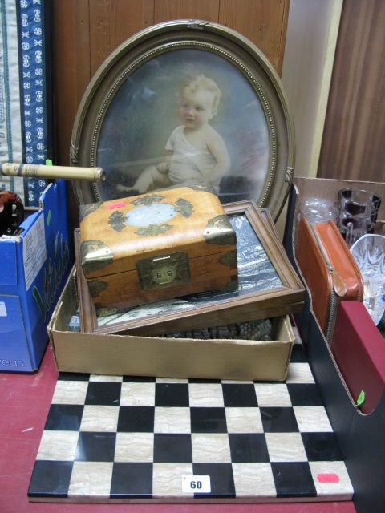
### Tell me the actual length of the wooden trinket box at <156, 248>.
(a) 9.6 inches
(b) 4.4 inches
a

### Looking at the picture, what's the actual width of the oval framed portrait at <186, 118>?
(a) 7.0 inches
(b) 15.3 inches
b

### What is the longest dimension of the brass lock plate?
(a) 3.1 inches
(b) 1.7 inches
a

